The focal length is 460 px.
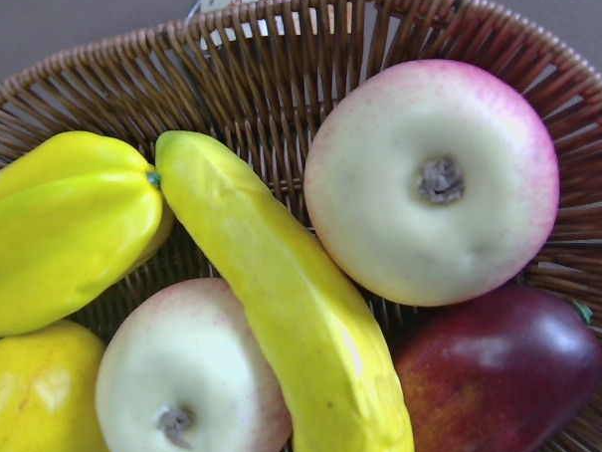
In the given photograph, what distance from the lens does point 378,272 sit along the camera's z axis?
0.467 ft

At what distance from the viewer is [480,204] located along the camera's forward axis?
0.128 meters

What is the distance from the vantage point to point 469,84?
0.133 meters

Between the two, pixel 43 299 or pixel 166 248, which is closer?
pixel 43 299

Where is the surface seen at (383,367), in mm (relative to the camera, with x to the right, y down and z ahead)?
(26, 45, 148)

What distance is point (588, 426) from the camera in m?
0.172

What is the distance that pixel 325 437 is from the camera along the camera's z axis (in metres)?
0.137

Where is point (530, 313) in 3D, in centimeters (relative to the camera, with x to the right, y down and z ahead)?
(7.7, 2.9, 15.5)

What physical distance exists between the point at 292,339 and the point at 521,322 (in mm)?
77

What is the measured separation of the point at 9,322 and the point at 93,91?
9.7 centimetres

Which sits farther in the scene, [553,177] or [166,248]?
[166,248]

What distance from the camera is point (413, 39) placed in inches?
6.68

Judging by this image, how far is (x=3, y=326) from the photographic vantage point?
17.5 cm

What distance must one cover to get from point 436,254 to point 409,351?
0.047 m

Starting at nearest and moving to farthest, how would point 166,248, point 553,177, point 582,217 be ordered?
1. point 553,177
2. point 582,217
3. point 166,248

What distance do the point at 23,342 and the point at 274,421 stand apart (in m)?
0.102

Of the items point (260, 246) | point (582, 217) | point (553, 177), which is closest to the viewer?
point (553, 177)

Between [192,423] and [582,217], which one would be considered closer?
[192,423]

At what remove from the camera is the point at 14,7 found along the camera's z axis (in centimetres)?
23.1

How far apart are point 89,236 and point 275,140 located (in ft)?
0.285

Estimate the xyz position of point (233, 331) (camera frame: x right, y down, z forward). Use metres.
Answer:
(-0.023, 0.035, 0.155)

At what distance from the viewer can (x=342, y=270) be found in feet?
0.525

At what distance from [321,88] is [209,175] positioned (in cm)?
6.3
